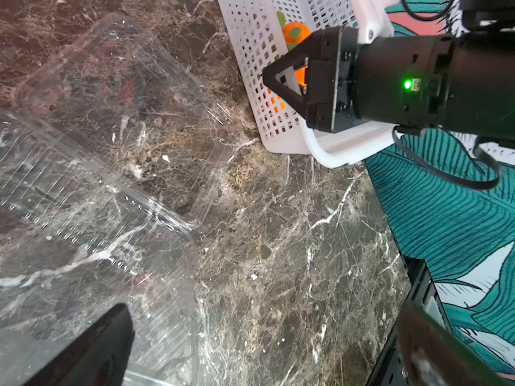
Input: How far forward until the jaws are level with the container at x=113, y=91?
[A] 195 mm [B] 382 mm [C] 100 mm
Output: A
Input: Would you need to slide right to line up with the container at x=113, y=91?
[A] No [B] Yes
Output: A
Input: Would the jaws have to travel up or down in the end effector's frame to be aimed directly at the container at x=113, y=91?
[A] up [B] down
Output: A
